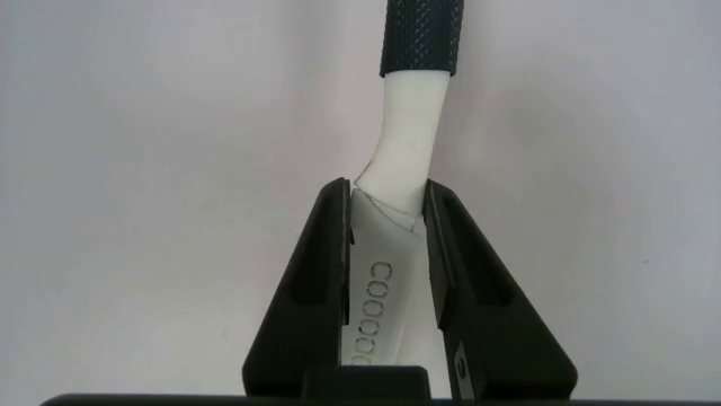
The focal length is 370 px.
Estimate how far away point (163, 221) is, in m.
0.214
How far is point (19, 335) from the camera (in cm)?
20.8
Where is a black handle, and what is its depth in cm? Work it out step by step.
Pixel: (421, 38)
Endpoints: (384, 38), (459, 38)
Size in pixels = 459 - 384 = 75 px
Physical size ≈ 2.2 cm
Distance = focal length × physical size / size in pixels = 370 × 2.2 / 75 = 10.9 cm
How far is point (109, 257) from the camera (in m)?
0.211
